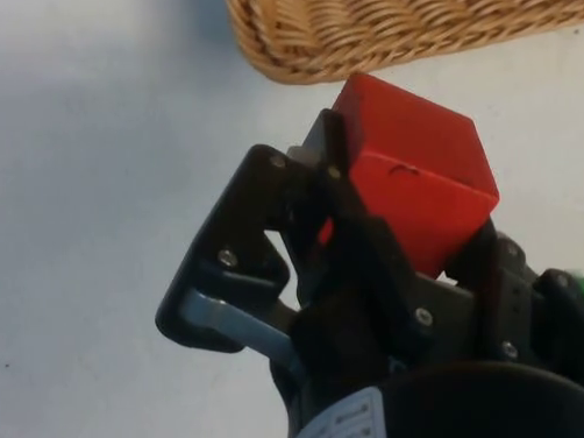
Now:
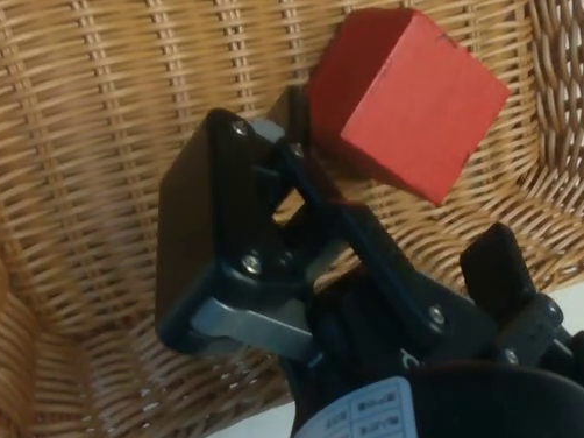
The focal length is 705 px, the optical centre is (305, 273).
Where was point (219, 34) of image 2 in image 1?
out of view
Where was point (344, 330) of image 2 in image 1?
moved
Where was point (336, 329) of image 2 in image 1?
moved
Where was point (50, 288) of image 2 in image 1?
out of view
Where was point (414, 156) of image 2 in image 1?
out of view
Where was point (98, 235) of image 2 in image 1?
out of view
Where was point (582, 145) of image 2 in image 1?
out of view
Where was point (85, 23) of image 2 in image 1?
out of view
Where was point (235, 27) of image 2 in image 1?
out of view
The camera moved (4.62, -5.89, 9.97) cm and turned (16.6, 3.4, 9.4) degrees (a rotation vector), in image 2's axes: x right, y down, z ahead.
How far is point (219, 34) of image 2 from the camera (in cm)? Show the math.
In image 1: out of view, so can't triangulate
Estimated depth ≈ 25.9 cm
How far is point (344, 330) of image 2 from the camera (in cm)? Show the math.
In image 1: it moved, so can't triangulate
Estimated depth ≈ 14.7 cm
